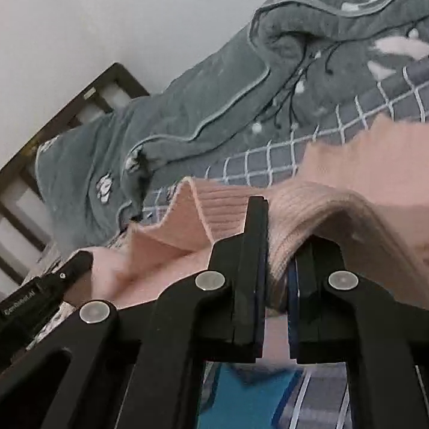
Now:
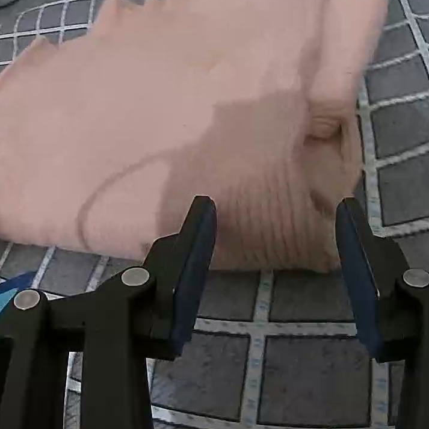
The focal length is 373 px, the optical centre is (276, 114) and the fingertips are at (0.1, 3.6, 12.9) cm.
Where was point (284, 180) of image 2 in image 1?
out of view
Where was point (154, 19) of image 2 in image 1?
[354, 159]
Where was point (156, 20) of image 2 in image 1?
[355, 160]
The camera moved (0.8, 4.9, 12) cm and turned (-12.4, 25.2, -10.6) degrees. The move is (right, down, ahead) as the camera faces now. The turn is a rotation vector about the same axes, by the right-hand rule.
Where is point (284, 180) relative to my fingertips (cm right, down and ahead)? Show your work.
In image 1: out of view, so can't triangulate
Depth ≈ 12.8 cm
Right of the camera = (x − centre x) × depth / focal length = (284 − 276) × 12.8 / 373 = 0.3 cm
Down from the camera = (y − centre y) × depth / focal length = (180 − 114) × 12.8 / 373 = 2.3 cm
Offset = (right, down, depth) − fingertips = (0.3, 2.3, 12.8) − (0.1, 3.6, 12.9) = (0.2, -1.3, -0.1) cm
Between the fingers? maybe
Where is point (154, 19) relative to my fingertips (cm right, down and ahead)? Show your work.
In image 1: (354, 159)
Lens distortion: too large to triangulate
Depth ≈ 31.6 cm
Right of the camera ≈ -11.0 cm
Down from the camera ≈ -8.5 cm
Offset = (right, down, depth) − fingertips = (-11.0, -8.5, 31.6) − (0.1, 3.6, 12.9) = (-11.1, -12.1, 18.7) cm
Between the fingers? no
